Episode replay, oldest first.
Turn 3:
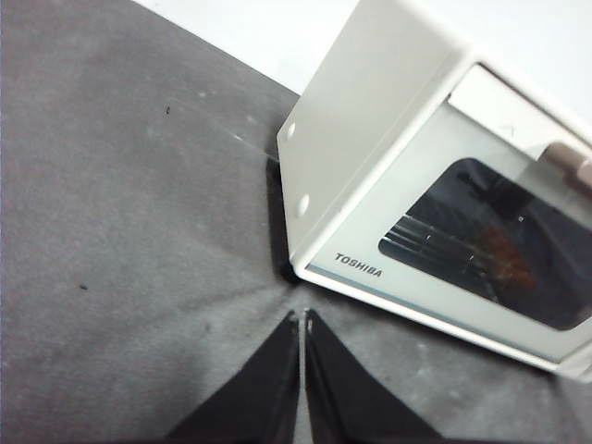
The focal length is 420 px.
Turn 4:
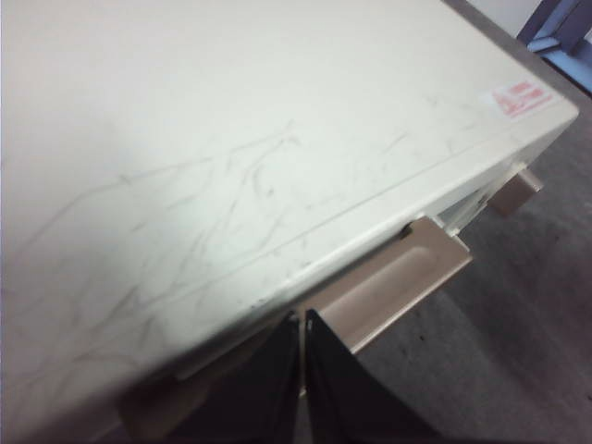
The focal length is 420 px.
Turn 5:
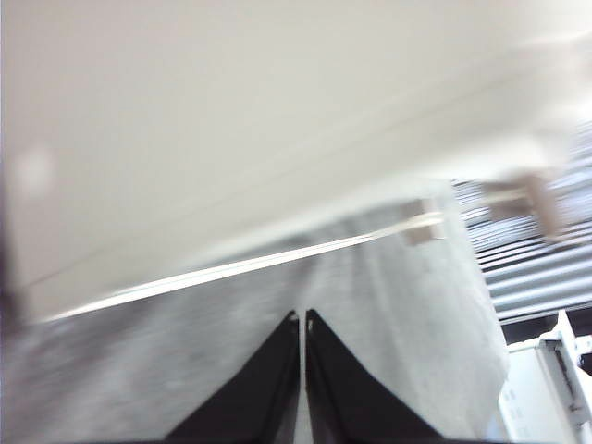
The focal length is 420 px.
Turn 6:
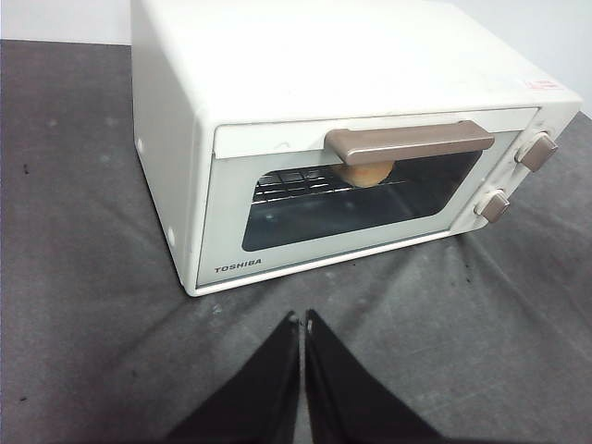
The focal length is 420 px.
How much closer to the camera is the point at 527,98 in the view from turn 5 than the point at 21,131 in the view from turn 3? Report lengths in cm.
17.5 cm
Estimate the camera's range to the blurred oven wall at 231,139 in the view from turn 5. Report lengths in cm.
Around 13.4 cm
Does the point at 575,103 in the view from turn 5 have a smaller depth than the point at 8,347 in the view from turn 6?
Yes
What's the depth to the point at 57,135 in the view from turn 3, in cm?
Around 30.6 cm
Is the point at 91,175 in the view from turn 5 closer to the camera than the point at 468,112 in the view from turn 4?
Yes
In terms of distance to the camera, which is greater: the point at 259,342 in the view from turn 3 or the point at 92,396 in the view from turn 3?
The point at 259,342 in the view from turn 3
